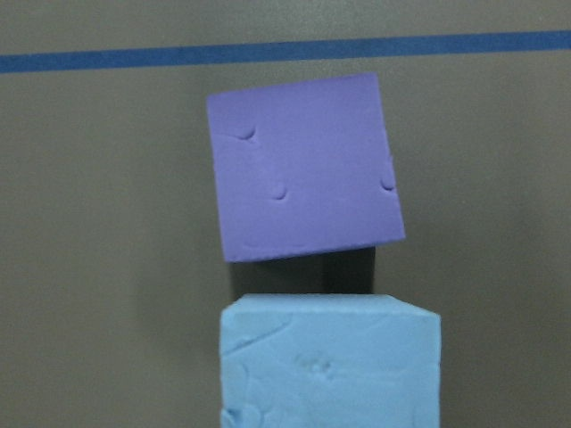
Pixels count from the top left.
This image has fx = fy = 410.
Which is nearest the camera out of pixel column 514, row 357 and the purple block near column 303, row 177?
the purple block near column 303, row 177
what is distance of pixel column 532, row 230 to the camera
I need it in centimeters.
19.4 centimeters
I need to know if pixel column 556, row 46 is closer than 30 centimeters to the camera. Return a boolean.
true
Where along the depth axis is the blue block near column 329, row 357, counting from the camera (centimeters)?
12.1 centimeters
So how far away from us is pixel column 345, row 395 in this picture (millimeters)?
120 millimeters
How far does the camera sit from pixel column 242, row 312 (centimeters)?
12.4 centimeters
